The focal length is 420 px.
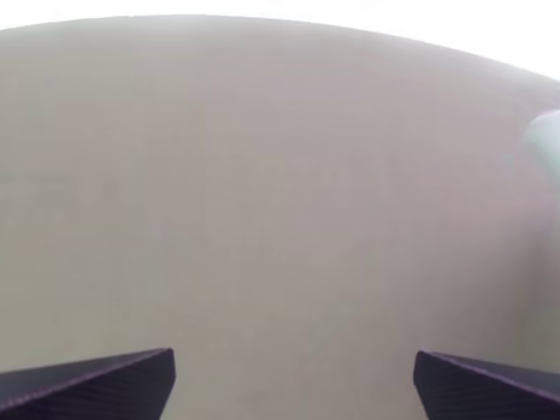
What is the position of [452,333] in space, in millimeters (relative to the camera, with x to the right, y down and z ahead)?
(153, 108, 335)

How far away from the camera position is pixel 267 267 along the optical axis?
0.290m

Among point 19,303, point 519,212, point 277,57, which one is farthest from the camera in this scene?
point 519,212

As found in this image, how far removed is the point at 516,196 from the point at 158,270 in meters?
0.390

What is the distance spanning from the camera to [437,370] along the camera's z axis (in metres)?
0.089

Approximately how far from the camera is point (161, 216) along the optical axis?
273mm

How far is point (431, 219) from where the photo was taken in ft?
1.185

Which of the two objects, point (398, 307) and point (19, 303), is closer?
point (19, 303)

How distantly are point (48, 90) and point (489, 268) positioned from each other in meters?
0.421

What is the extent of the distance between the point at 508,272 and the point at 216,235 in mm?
304

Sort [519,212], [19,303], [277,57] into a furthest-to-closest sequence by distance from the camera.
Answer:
[519,212] > [277,57] > [19,303]

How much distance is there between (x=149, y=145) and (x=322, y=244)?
14.7cm

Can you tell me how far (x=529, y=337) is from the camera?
1.226 feet

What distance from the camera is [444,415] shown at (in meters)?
0.084

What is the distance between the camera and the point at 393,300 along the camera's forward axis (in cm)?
32.1

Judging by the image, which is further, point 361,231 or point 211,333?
point 361,231

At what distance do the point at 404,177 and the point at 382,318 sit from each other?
0.423 ft

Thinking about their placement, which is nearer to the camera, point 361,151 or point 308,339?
point 308,339

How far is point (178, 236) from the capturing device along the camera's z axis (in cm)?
27.4

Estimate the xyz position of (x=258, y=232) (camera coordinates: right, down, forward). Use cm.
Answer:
(-1.5, 1.6, 29.5)

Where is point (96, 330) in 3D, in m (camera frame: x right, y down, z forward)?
(-0.116, 0.073, 0.236)

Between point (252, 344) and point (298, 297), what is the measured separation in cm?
4.8

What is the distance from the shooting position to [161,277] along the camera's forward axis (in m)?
0.261
